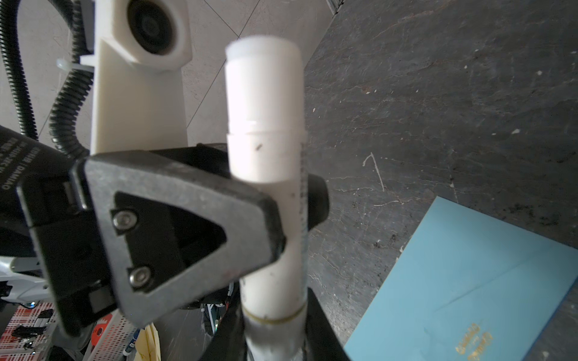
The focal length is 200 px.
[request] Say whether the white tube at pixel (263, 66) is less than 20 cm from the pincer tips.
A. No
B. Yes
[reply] B
